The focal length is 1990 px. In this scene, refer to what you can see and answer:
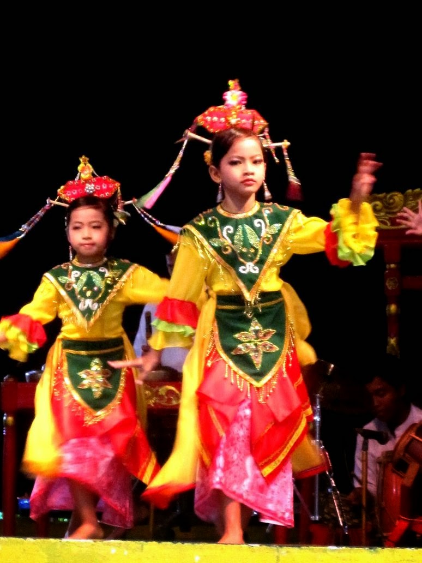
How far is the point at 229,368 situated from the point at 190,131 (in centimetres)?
90

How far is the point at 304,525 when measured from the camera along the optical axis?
7680 mm

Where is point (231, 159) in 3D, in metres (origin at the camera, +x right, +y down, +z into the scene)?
(0.06, -0.36, 5.83)

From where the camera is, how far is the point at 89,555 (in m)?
4.87

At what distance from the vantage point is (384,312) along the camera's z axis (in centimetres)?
902

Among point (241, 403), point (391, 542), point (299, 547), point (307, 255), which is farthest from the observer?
point (307, 255)

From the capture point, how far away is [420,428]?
7398 millimetres

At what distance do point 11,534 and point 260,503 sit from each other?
2.03 meters

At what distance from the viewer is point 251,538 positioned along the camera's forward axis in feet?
27.8

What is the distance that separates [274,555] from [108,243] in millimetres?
2164

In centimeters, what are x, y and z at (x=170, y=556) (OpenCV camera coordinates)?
(-10, 66, 478)

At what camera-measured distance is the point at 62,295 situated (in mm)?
6539

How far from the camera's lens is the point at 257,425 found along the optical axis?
220 inches

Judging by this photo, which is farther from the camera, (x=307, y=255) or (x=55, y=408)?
(x=307, y=255)

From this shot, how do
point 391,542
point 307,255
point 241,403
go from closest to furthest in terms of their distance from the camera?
1. point 241,403
2. point 391,542
3. point 307,255

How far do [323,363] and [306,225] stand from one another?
5.36 feet

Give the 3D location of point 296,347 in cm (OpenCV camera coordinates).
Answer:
(26, 20, 599)

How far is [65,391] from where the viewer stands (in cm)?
637

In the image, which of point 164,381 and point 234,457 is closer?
point 234,457

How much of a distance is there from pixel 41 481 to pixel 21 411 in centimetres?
148

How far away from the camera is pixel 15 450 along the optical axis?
7934 mm

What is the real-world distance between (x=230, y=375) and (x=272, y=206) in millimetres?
576
